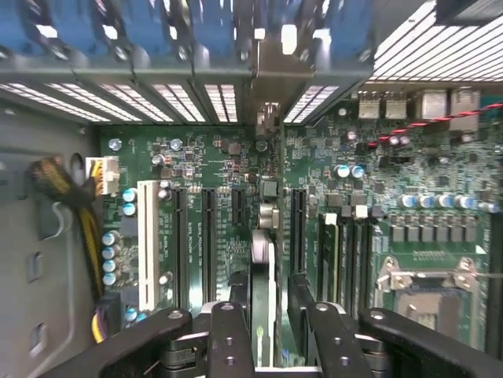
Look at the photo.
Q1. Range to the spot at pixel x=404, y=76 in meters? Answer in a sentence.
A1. As far as I can tell, the spot at pixel x=404, y=76 is 0.170 metres from the camera.

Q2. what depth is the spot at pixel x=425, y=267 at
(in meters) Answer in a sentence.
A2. Looking through the camera, the spot at pixel x=425, y=267 is about 0.220 metres away.

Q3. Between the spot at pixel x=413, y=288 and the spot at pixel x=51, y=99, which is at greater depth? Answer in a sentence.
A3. Of the spot at pixel x=413, y=288 and the spot at pixel x=51, y=99, the camera is farther from the spot at pixel x=413, y=288.

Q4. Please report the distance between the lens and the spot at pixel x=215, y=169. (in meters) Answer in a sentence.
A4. The z-distance from the camera to the spot at pixel x=215, y=169 is 0.213 metres.

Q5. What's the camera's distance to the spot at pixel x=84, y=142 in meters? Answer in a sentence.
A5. The estimated depth of the spot at pixel x=84, y=142 from the camera is 0.203 metres.

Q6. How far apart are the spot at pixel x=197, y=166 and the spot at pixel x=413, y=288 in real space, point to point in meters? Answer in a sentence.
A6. From the spot at pixel x=197, y=166 to the spot at pixel x=413, y=288 it is 0.175 metres.

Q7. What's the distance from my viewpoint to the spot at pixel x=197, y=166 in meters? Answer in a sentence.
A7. The camera sees the spot at pixel x=197, y=166 at a depth of 0.213 metres.

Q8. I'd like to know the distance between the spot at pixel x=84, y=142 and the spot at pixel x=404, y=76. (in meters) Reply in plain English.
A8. Straight-line distance, the spot at pixel x=84, y=142 to the spot at pixel x=404, y=76: 0.200 metres.

